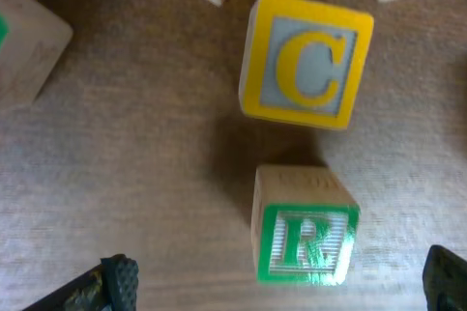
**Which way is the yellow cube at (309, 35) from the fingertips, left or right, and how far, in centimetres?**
1.1 cm right.

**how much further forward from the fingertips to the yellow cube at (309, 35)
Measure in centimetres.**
1.7 cm.

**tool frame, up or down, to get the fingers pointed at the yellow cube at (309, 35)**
Up.

